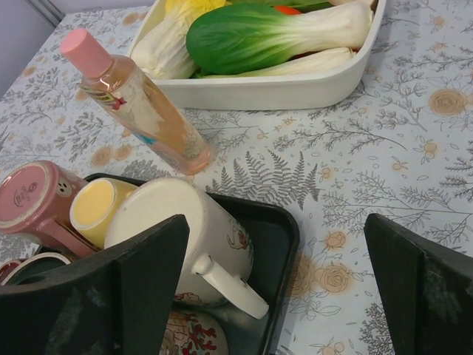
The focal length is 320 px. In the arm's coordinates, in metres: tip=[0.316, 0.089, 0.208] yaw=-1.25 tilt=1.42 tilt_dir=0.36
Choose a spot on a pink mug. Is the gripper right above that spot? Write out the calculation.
Pink mug: pixel (34, 195)
Where the gripper would land: (336, 298)
Offset right in the picture ~ -0.286 m
Offset up in the picture ~ 0.095 m
Picture right, in the arm's axes = (cos(yaw), sin(yaw)) = (cos(-1.25), sin(-1.25)) = (0.315, -0.949)
Picture up, in the arm's axes = (-sin(yaw), cos(yaw)) = (0.949, 0.315)
Move = offset right * picture right + offset up * picture up = -0.286 * (0.315, -0.949) + 0.095 * (0.949, 0.315) = (0.000, 0.301) m
New position = tip + move = (0.316, 0.089) + (0.000, 0.301) = (0.316, 0.390) m
Distance to move = sqrt(0.000**2 + 0.301**2) = 0.301 m
Lined up (within 0.02 m)? 0.301 >= 0.02, so no
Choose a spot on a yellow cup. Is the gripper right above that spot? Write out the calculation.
Yellow cup: pixel (99, 199)
Where the gripper would land: (336, 298)
Offset right in the picture ~ -0.210 m
Offset up in the picture ~ 0.085 m
Picture right, in the arm's axes = (cos(yaw), sin(yaw)) = (cos(-1.25), sin(-1.25)) = (0.315, -0.949)
Picture up, in the arm's axes = (-sin(yaw), cos(yaw)) = (0.949, 0.315)
Move = offset right * picture right + offset up * picture up = -0.210 * (0.315, -0.949) + 0.085 * (0.949, 0.315) = (0.015, 0.226) m
New position = tip + move = (0.316, 0.089) + (0.015, 0.226) = (0.331, 0.315) m
Distance to move = sqrt(0.015**2 + 0.226**2) = 0.226 m
Lined up (within 0.02 m)? 0.226 >= 0.02, so no
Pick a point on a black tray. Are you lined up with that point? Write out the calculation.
Black tray: pixel (269, 223)
Where the gripper would land: (336, 298)
Offset right in the picture ~ -0.066 m
Offset up in the picture ~ 0.083 m
Picture right, in the arm's axes = (cos(yaw), sin(yaw)) = (cos(-1.25), sin(-1.25)) = (0.315, -0.949)
Picture up, in the arm's axes = (-sin(yaw), cos(yaw)) = (0.949, 0.315)
Move = offset right * picture right + offset up * picture up = -0.066 * (0.315, -0.949) + 0.083 * (0.949, 0.315) = (0.058, 0.089) m
New position = tip + move = (0.316, 0.089) + (0.058, 0.089) = (0.374, 0.178) m
Distance to move = sqrt(0.058**2 + 0.089**2) = 0.106 m
Lined up (within 0.02 m)? 0.106 >= 0.02, so no
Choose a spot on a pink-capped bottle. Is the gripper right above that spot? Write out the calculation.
Pink-capped bottle: pixel (119, 86)
Where the gripper would land: (336, 298)
Offset right in the picture ~ -0.160 m
Offset up in the picture ~ 0.165 m
Picture right, in the arm's axes = (cos(yaw), sin(yaw)) = (cos(-1.25), sin(-1.25)) = (0.315, -0.949)
Picture up, in the arm's axes = (-sin(yaw), cos(yaw)) = (0.949, 0.315)
Move = offset right * picture right + offset up * picture up = -0.160 * (0.315, -0.949) + 0.165 * (0.949, 0.315) = (0.106, 0.204) m
New position = tip + move = (0.316, 0.089) + (0.106, 0.204) = (0.422, 0.293) m
Distance to move = sqrt(0.106**2 + 0.204**2) = 0.230 m
Lined up (within 0.02 m)? 0.230 >= 0.02, so no
